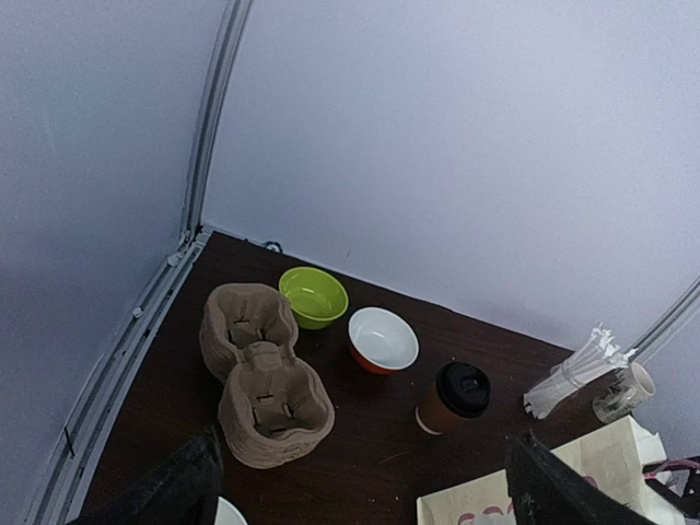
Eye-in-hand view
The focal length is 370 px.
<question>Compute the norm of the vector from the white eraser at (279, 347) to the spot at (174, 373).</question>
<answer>I can't tell, because I don't see any white eraser.</answer>
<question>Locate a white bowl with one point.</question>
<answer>(383, 339)</answer>
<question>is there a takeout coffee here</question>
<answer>Yep</answer>
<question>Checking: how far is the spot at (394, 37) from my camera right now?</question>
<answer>47.0 cm</answer>
